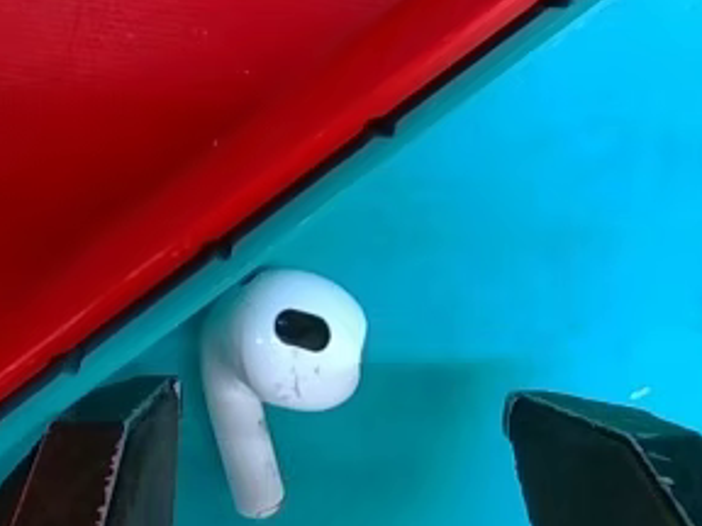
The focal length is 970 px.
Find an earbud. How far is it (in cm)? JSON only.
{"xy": [274, 366], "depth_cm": 10.0}
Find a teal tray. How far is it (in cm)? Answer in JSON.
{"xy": [686, 193], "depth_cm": 10.6}
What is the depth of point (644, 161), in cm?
10.4
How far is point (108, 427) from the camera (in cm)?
8.9
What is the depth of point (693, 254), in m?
0.108
